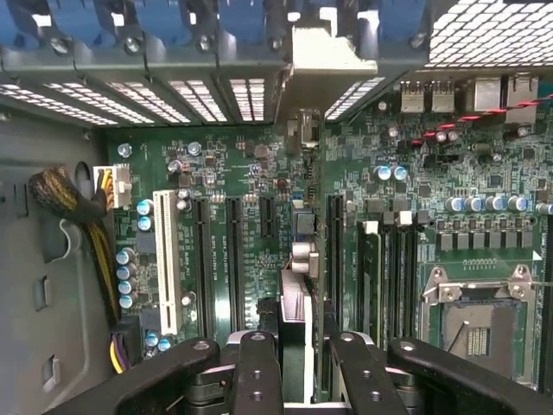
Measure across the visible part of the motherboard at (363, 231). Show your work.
Real size ~ 27.6 cm
Endpoints: (114, 212), (546, 246)
Size in the image = sqrt((546 - 114)**2 + (246 - 212)**2) = 433 px
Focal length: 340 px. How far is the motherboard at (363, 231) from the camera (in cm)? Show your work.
Depth = focal length * real size / size in the image = 340 * 27.6 / 433 = 21.7 cm
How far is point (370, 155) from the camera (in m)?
0.210
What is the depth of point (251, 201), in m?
0.210
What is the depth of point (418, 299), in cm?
21.9
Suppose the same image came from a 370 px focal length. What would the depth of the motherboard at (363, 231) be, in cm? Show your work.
Depth = focal length * real size / size in the image = 370 * 27.6 / 433 = 23.6 cm
